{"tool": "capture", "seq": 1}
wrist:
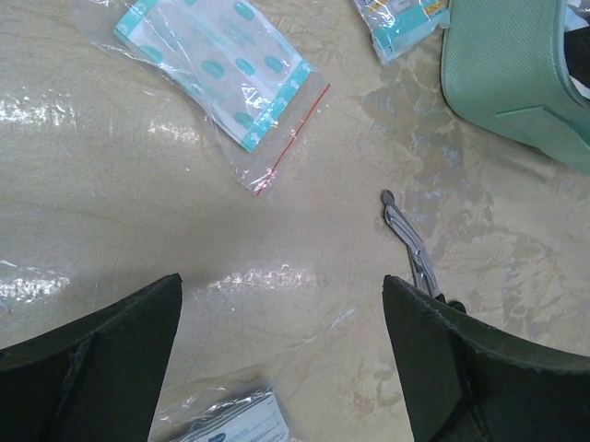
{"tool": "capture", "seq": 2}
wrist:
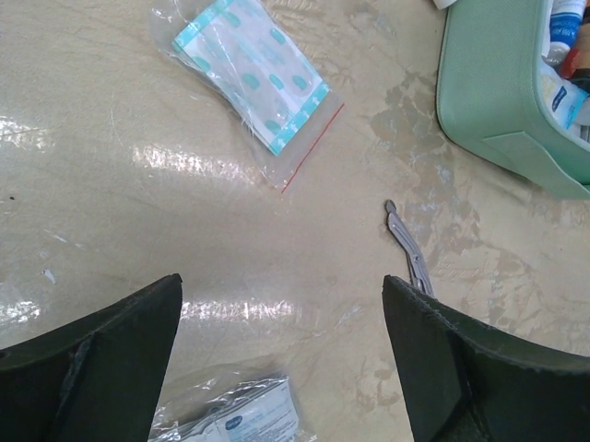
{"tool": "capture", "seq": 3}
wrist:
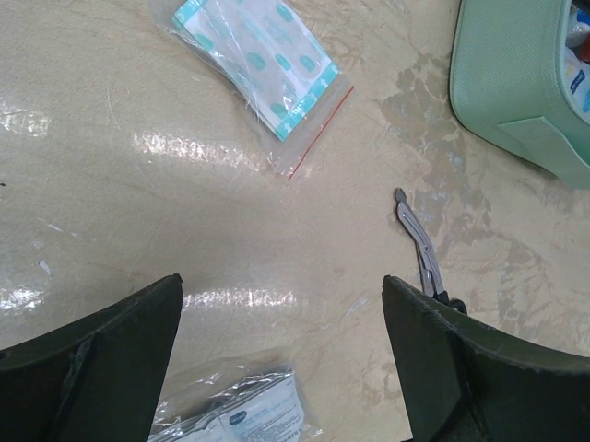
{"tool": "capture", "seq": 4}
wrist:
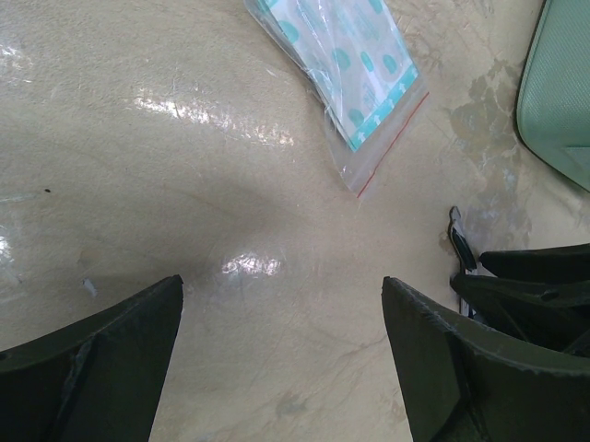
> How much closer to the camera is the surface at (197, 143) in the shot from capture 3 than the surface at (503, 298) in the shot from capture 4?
3.0 cm
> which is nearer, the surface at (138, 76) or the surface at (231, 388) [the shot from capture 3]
the surface at (138, 76)
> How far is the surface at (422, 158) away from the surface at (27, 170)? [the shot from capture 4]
20.7 cm
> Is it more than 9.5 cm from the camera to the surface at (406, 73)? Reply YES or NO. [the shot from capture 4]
YES
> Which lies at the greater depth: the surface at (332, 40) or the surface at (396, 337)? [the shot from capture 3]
the surface at (332, 40)
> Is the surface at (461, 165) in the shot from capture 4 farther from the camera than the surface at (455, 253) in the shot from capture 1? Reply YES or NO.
NO
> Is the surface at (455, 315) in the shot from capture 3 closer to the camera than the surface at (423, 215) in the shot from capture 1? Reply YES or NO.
YES
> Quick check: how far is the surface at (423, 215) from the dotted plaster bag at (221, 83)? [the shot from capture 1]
17.5 cm
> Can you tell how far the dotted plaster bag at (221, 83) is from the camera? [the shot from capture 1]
19.2 cm
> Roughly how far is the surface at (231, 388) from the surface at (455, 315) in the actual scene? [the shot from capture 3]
16.2 cm
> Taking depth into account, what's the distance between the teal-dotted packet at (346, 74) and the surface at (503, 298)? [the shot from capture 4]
17.3 cm
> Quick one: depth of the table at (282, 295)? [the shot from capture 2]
24.4 cm
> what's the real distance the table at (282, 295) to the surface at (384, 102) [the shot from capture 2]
16.8 cm
